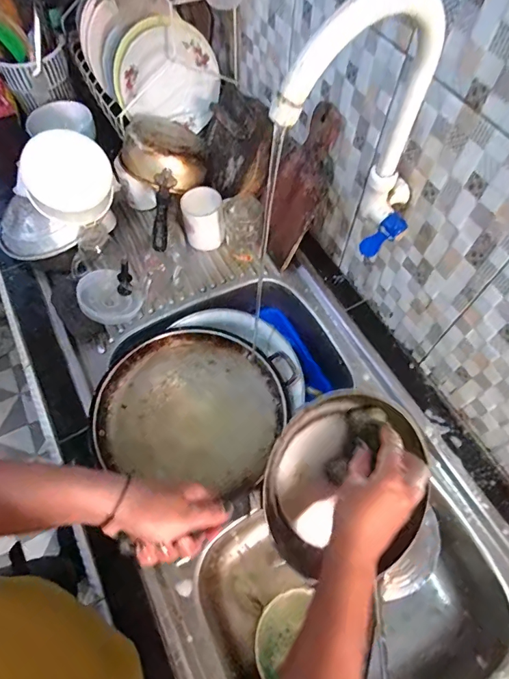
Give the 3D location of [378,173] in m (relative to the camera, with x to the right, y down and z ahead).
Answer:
(0.155, -0.207, 0.511)

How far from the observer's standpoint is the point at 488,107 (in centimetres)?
42.2

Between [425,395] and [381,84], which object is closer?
[381,84]

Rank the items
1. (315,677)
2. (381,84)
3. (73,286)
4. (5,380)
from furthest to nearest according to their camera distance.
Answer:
(5,380) → (73,286) → (381,84) → (315,677)

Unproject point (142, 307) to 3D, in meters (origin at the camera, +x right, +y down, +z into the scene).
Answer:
(-0.216, -0.061, 0.788)

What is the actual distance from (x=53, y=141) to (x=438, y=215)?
0.682m

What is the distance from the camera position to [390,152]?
48.2 cm

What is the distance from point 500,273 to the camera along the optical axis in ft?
1.622

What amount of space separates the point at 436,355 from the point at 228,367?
355mm

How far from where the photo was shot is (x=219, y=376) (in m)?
0.739

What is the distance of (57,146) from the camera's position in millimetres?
768

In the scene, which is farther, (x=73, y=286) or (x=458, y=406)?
(x=73, y=286)

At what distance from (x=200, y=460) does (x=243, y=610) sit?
0.266m

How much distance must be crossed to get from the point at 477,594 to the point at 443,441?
0.832 feet

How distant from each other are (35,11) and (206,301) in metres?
0.731

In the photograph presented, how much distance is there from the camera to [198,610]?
0.569m

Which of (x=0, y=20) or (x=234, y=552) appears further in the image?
(x=0, y=20)

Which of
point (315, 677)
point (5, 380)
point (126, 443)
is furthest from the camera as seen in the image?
point (5, 380)

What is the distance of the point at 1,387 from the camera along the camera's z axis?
65.13 inches

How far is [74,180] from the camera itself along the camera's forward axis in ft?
2.747

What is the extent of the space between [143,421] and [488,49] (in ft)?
2.176

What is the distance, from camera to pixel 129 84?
0.856 m

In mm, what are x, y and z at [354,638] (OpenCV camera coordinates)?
(94, 281, 384)
